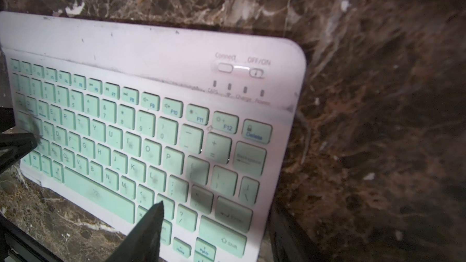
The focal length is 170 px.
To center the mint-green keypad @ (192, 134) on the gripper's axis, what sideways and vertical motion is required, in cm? It's 1.3 centimetres to the left and 3.4 centimetres up in the gripper's frame.
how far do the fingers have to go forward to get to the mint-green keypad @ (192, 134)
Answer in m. Roughly 0.018 metres ahead of the tips.
